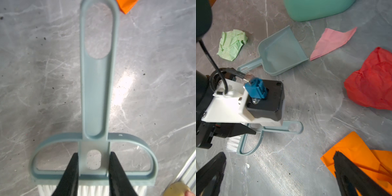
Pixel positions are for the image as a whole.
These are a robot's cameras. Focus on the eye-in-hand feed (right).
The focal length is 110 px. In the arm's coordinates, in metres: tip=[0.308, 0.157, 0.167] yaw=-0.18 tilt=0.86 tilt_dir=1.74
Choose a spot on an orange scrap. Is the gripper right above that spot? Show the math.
Orange scrap: at (355, 145)
Where the gripper would land: (305, 143)
Error right in the picture ≈ 0.086 m
Error up in the picture ≈ 0.000 m
Picture right, in the arm's axes = (cos(yaw), sin(yaw)) = (cos(-0.18), sin(-0.18)) = (0.984, -0.179)
Picture up, in the arm's axes = (-sin(yaw), cos(yaw)) = (0.179, 0.984)
Move = error right × picture right + error up × picture up = 0.086 × (0.984, -0.179) + 0.000 × (0.179, 0.984) = (0.085, -0.015) m
New position = tip + move = (0.308, 0.157) + (0.085, -0.015) = (0.393, 0.142) m
Length of the move = √(0.085² + (-0.015)²) = 0.086 m
Lined up (within 0.02 m)? 0.086 ≥ 0.02, so no
